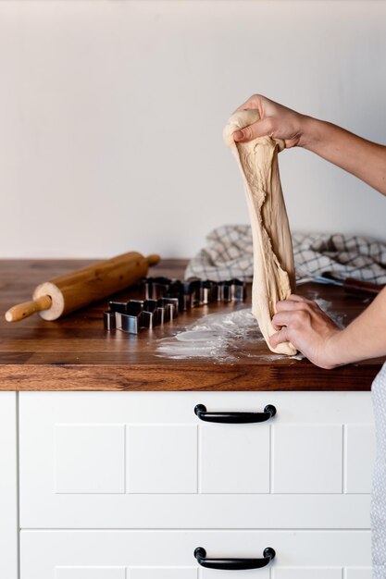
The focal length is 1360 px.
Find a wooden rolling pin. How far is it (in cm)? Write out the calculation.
Location: (83, 287)
Opposite edges: (6, 318), (159, 257)
Size in the image = sqrt((159 - 6)**2 + (318 - 257)**2) = 165 px
Physical size ~ 26.6 cm
Depth = focal length * physical size / size in the image = 1360 * 26.6 / 165 = 219.2 cm
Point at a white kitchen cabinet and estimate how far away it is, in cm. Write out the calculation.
Location: (194, 486)
Opposite edges: (22, 486), (369, 486)
Size in the image = 369 - 22 = 347 px
Physical size ~ 48.5 cm
Depth = focal length * physical size / size in the image = 1360 * 48.5 / 347 = 190.1 cm
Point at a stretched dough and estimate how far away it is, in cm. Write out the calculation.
Location: (266, 222)
Opposite edges: (249, 109), (282, 353)
Size in the image = sqrt((282 - 249)**2 + (353 - 109)**2) = 246 px
Physical size ~ 35.5 cm
Depth = focal length * physical size / size in the image = 1360 * 35.5 / 246 = 196.3 cm
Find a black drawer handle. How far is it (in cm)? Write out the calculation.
Location: (233, 561)
Opposite edges: (197, 560), (273, 558)
Size in the image = sqrt((273 - 197)**2 + (560 - 558)**2) = 76 px
Physical size ~ 10.6 cm
Depth = focal length * physical size / size in the image = 1360 * 10.6 / 76 = 189.7 cm
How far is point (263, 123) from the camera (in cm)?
195.0
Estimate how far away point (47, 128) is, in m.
2.755
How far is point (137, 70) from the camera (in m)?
2.732
